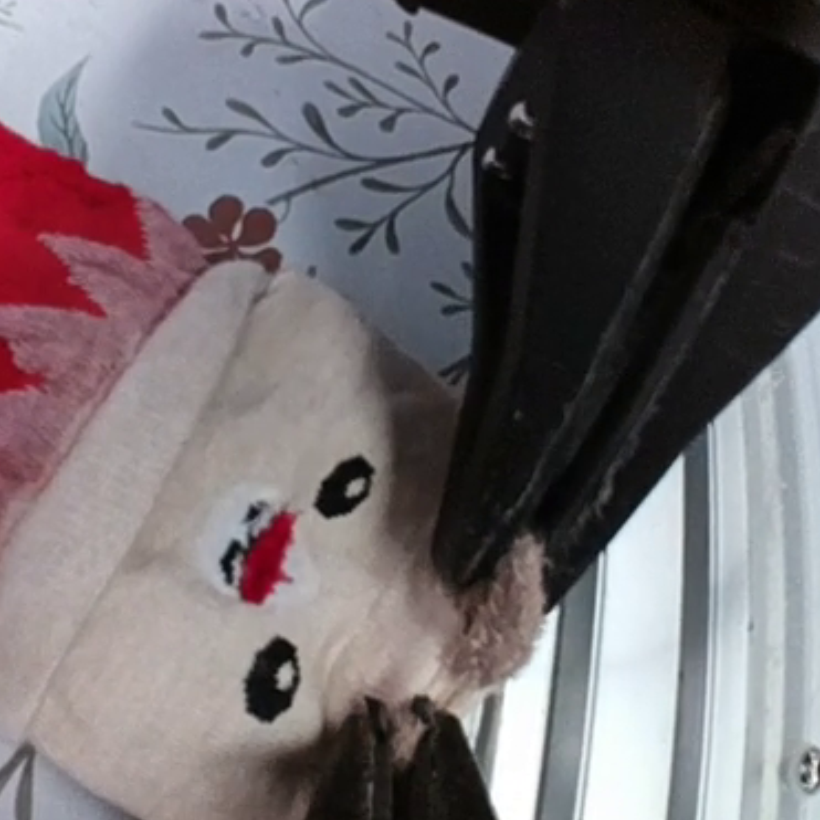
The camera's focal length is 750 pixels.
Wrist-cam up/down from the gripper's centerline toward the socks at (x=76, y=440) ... up
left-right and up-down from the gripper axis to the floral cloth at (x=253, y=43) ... 32mm to the left; 85mm up
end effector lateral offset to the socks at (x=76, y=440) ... 40mm to the left
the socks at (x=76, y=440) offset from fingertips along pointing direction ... 12mm
